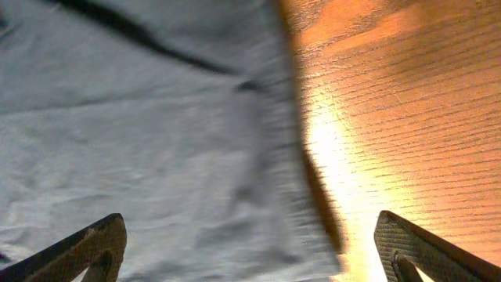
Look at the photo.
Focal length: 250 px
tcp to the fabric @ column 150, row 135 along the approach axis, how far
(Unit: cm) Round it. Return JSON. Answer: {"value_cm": 10}
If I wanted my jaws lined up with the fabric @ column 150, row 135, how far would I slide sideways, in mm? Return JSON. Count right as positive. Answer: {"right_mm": -73}
